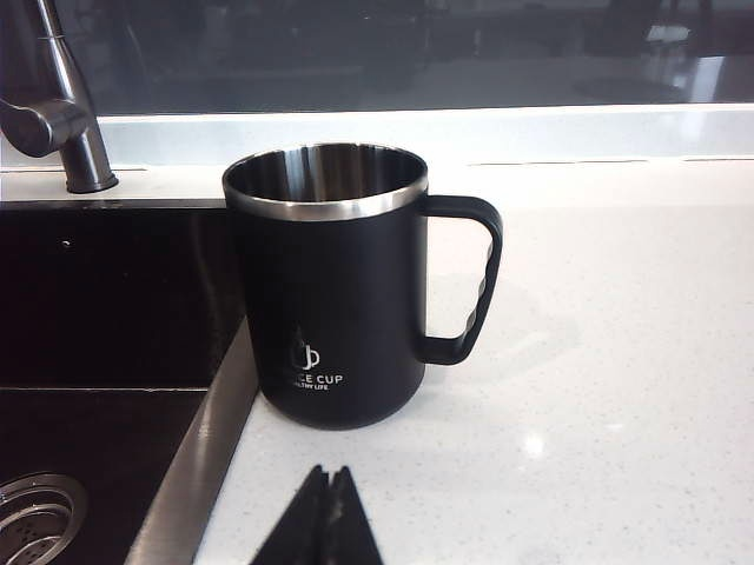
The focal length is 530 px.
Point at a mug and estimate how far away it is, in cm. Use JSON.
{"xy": [328, 217], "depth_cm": 18.5}
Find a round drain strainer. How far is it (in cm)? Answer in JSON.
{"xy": [43, 506], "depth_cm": 45.5}
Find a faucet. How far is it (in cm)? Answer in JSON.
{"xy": [59, 123], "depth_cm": 47.7}
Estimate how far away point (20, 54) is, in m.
0.556
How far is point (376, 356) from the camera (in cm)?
22.1
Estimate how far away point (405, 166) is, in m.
0.233
